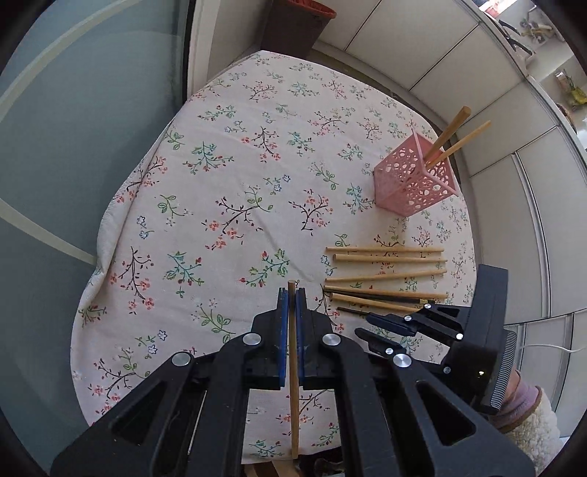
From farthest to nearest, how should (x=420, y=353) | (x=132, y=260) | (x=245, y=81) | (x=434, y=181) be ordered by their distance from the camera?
(x=245, y=81) → (x=420, y=353) → (x=434, y=181) → (x=132, y=260)

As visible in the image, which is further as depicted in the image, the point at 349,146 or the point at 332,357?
the point at 349,146

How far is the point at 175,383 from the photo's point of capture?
0.053m

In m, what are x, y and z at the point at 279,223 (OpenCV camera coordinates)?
(-0.016, -0.019, 0.246)

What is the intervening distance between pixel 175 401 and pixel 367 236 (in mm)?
277

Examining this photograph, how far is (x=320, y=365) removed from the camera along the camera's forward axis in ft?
0.230

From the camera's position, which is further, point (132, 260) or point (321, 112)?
point (321, 112)

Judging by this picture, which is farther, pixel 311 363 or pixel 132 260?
pixel 132 260

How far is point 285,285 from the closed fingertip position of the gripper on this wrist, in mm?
100

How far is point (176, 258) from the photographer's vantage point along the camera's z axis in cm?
19.9

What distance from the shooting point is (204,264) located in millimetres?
208

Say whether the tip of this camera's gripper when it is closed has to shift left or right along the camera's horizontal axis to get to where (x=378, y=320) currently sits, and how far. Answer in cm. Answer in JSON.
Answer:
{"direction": "right", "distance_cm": 9.4}

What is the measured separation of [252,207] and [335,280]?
4.78 inches

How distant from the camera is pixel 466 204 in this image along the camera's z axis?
889 millimetres

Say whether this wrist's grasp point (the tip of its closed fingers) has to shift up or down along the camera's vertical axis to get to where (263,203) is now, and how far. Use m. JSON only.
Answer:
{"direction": "up", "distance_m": 0.076}

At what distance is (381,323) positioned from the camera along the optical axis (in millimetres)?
224

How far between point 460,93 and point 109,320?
4.924 feet

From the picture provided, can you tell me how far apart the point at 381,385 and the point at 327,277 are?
18.5cm

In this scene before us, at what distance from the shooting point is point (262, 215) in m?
0.241

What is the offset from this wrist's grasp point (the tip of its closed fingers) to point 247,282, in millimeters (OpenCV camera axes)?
(-46, 6, 87)

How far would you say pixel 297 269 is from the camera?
0.239 meters

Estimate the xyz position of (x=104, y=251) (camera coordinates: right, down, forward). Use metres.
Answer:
(-0.175, 0.010, 0.154)

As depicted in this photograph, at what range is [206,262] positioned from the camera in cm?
20.9

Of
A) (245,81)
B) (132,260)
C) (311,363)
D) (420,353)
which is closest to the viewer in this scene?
(311,363)

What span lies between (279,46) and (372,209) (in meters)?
0.818

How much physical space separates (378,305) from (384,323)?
37mm

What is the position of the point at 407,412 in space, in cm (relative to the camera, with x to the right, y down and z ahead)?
(3.2, 4.9, 4.4)
